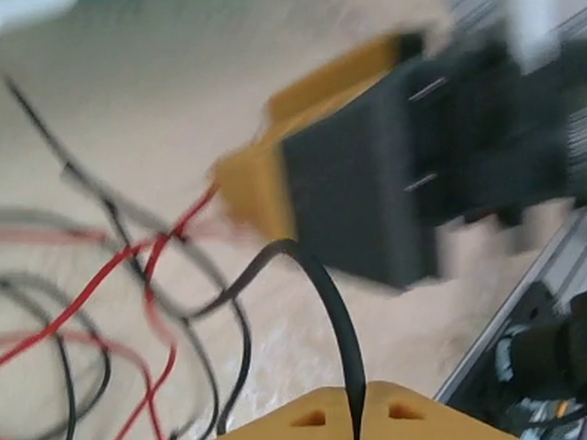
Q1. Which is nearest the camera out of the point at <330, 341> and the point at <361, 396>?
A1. point at <361, 396>

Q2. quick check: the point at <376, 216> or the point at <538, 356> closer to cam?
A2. point at <376, 216>

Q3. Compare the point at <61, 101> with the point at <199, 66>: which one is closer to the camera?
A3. point at <61, 101>

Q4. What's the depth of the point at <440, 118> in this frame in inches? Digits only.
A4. 6.0

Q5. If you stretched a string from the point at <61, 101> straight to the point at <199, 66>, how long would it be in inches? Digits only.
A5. 4.2

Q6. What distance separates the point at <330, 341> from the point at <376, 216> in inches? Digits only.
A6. 11.1

